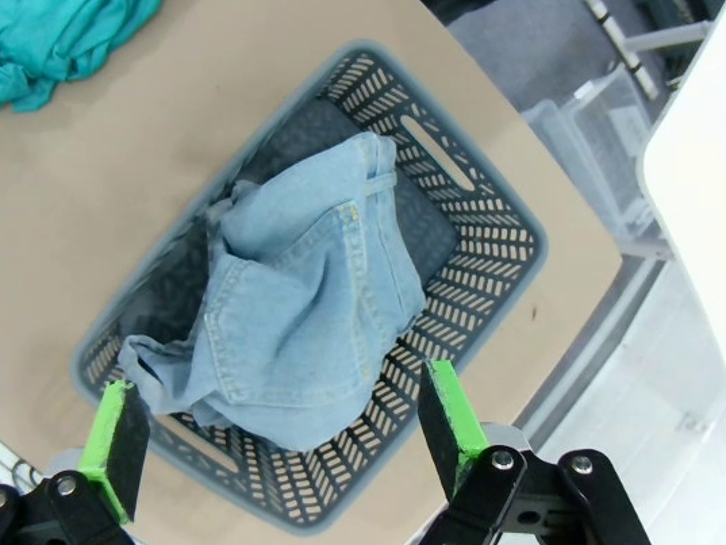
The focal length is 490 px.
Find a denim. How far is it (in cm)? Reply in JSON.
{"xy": [312, 294], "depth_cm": 30.7}
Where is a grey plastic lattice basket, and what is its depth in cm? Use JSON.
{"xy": [475, 269], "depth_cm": 42.0}
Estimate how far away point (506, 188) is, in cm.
34.7
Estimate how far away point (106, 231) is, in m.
0.37
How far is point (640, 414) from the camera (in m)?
1.36
